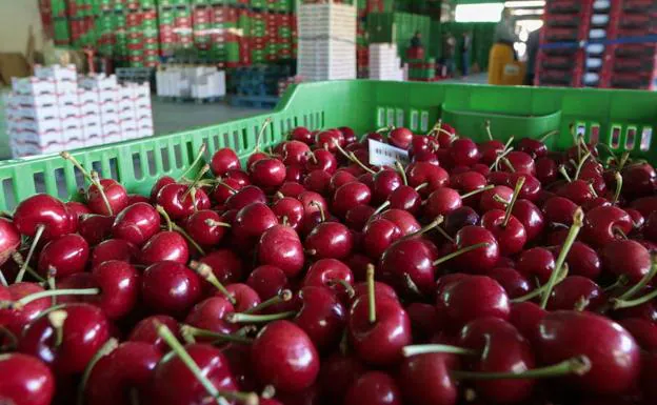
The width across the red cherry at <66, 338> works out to 29 mm.
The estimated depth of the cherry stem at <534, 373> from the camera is 247 mm.
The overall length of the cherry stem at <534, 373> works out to 39 mm.
